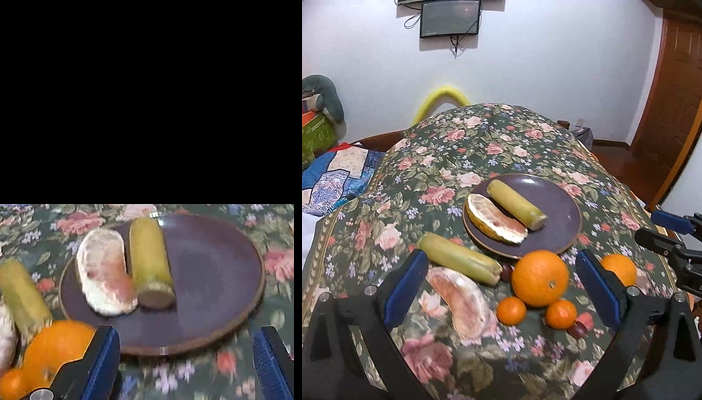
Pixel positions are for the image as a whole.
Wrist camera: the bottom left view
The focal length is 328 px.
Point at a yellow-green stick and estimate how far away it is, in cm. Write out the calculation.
Position in the image: (149, 262)
Edge pixels: (130, 268), (168, 259)
Span in the image = sqrt((168 - 130)^2 + (268 - 259)^2) = 39 px
Physical span ≈ 3.6 cm
Depth = focal length * physical span / span in the image = 328 * 3.6 / 39 = 30.3 cm
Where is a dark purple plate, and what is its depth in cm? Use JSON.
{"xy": [221, 275], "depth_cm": 30.7}
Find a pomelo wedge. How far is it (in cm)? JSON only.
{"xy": [103, 275], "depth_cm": 29.8}
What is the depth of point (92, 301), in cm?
27.8
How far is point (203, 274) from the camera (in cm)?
31.3
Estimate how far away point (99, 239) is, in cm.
33.9
